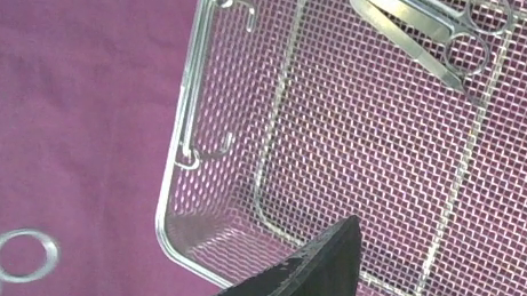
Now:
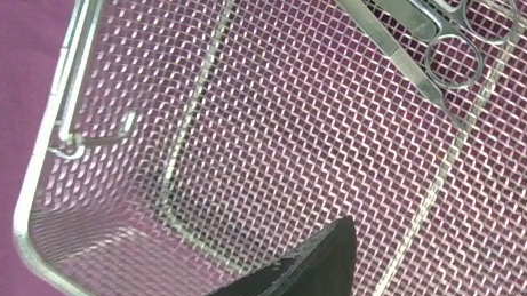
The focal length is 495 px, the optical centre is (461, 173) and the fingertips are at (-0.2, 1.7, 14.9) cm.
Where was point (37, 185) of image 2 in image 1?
[168, 193]
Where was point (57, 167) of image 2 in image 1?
[181, 179]
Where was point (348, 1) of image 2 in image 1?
[380, 22]
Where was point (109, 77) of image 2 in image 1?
[211, 107]
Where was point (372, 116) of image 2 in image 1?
[409, 108]
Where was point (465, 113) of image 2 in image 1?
[481, 93]
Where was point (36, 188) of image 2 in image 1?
[168, 195]
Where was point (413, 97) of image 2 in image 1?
[439, 88]
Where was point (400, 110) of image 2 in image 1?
[430, 100]
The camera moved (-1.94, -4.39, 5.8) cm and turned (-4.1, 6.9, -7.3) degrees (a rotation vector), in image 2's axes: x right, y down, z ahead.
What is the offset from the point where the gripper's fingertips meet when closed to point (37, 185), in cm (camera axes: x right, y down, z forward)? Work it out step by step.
In image 1: (168, 193)
Lens distortion: small
Corrected for the turn = (168, 193) rotated by (4.1, -6.9, 7.3) degrees = (82, 113)
Shift in y = 113 - 185 = -72 px
Pixels from centre = 113 - 173 = -60 px
Depth = (focal length * move down - pixels from centre * move ahead) / shift = (495 * (-4.39) - (-60) * 5.8) / (-72) = (-2173.05 - (-348)) / (-72) = -1825.05 / (-72) = 25.3 cm
Right of the camera: about -22.0 cm
Down from the camera: about 0.6 cm
From the fingertips = (right, down, depth) - fingertips = (-22.0, 0.6, 25.3) - (-0.2, 1.7, 14.9) = (-21.8, -1.1, 10.4) cm
Would the fingertips close on that exact spot? no
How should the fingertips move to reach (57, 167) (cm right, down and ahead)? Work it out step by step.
In image 1: (181, 179)
Lens distortion: small
Corrected for the turn = (181, 179) rotated by (4.1, -6.9, 7.3) degrees = (99, 100)
Shift in y = 100 - 167 = -67 px
Pixels from centre = 100 - 173 = -73 px
Depth = (focal length * move down - pixels from centre * move ahead) / shift = (495 * (-4.39) - (-73) * 5.8) / (-67) = (-2173.05 - (-423.4)) / (-67) = -1749.65 / (-67) = 26.1 cm
Right of the camera: about -21.6 cm
Down from the camera: about -0.4 cm
From the fingertips = (right, down, depth) - fingertips = (-21.6, -0.4, 26.1) - (-0.2, 1.7, 14.9) = (-21.4, -2.1, 11.2) cm
Would the fingertips close on that exact spot? no
